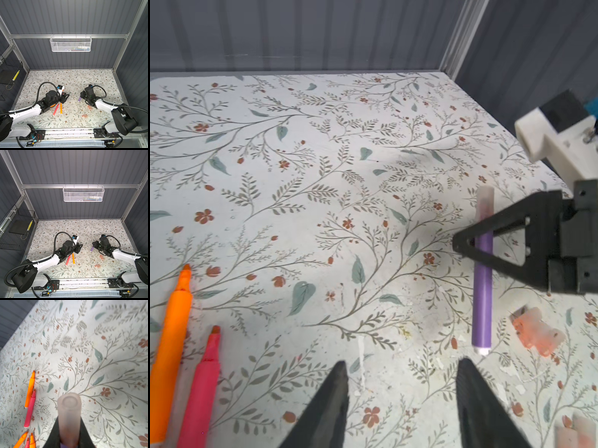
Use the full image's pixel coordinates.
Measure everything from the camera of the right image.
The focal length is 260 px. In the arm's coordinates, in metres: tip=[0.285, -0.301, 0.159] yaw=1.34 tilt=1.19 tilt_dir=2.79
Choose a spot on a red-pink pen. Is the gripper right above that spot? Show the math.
Red-pink pen: pixel (200, 393)
Spot straight below the gripper: (345, 420)
Offset right in the image ~ -0.101 m
Offset up in the image ~ 0.011 m
Image right, in the arm's axes = (cos(yaw), sin(yaw)) = (cos(1.34), sin(1.34)) = (0.229, 0.973)
Image up, in the arm's axes = (-sin(yaw), cos(yaw)) = (-0.973, 0.229)
Move = offset right * image right + offset up * image up = -0.101 * (0.229, 0.973) + 0.011 * (-0.973, 0.229) = (-0.034, -0.096) m
Goal = tip + move = (0.285, -0.301) + (-0.034, -0.096) = (0.251, -0.397) m
Length of the move = sqrt((-0.034)**2 + (-0.096)**2) = 0.102 m
Lined up (within 0.02 m)? 0.102 >= 0.02, so no
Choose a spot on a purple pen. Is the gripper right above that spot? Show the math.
Purple pen: pixel (482, 291)
Spot straight below the gripper: (345, 420)
Offset right in the image ~ 0.091 m
Offset up in the image ~ 0.076 m
Image right, in the arm's axes = (cos(yaw), sin(yaw)) = (cos(1.34), sin(1.34)) = (0.229, 0.973)
Image up, in the arm's axes = (-sin(yaw), cos(yaw)) = (-0.973, 0.229)
Move = offset right * image right + offset up * image up = 0.091 * (0.229, 0.973) + 0.076 * (-0.973, 0.229) = (-0.053, 0.106) m
Goal = tip + move = (0.285, -0.301) + (-0.053, 0.106) = (0.232, -0.195) m
Length of the move = sqrt((-0.053)**2 + 0.106**2) = 0.119 m
Lined up (within 0.02 m)? 0.119 >= 0.02, so no
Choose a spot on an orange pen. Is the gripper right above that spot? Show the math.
Orange pen: pixel (165, 351)
Spot straight below the gripper: (345, 420)
Offset right in the image ~ -0.132 m
Offset up in the image ~ 0.034 m
Image right, in the arm's axes = (cos(yaw), sin(yaw)) = (cos(1.34), sin(1.34)) = (0.229, 0.973)
Image up, in the arm's axes = (-sin(yaw), cos(yaw)) = (-0.973, 0.229)
Move = offset right * image right + offset up * image up = -0.132 * (0.229, 0.973) + 0.034 * (-0.973, 0.229) = (-0.063, -0.121) m
Goal = tip + move = (0.285, -0.301) + (-0.063, -0.121) = (0.222, -0.422) m
Length of the move = sqrt((-0.063)**2 + (-0.121)**2) = 0.136 m
Lined up (within 0.02 m)? 0.136 >= 0.02, so no
